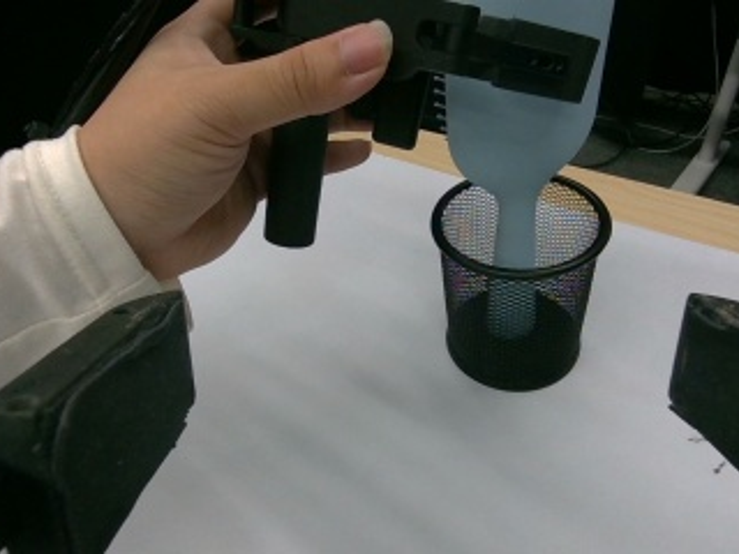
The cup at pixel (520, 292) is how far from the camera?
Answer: 23.6 cm
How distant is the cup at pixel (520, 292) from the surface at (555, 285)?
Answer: 1.6 cm
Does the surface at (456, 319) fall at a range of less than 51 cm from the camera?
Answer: yes
